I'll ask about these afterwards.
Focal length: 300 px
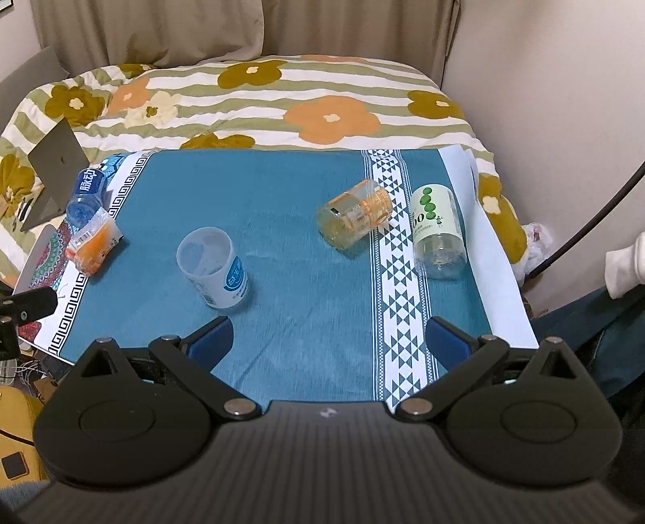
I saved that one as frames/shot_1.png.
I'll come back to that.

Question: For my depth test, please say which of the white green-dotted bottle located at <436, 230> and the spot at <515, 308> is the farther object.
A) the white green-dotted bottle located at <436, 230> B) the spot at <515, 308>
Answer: A)

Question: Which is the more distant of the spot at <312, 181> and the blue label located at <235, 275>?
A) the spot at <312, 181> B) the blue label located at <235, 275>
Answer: A)

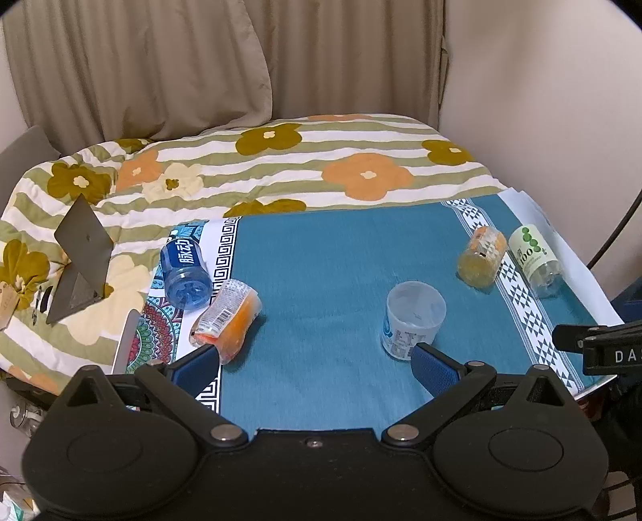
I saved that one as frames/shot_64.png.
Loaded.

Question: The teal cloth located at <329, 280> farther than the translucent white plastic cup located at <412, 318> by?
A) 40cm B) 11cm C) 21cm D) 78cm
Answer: B)

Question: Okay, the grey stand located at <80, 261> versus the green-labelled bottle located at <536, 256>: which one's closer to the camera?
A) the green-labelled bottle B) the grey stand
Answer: A)

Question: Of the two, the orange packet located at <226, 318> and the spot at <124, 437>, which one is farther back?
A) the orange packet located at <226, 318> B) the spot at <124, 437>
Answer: A)

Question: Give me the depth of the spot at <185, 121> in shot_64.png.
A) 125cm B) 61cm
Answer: A)

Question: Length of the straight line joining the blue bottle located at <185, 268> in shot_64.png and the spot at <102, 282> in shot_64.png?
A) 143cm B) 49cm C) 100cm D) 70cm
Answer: B)

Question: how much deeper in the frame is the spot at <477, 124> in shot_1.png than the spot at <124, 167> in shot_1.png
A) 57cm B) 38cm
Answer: A)

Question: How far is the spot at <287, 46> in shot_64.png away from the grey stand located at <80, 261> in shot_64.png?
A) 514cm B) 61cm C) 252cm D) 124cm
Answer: D)

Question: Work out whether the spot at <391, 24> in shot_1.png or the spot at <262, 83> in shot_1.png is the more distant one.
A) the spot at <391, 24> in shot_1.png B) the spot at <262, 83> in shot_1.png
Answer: A)

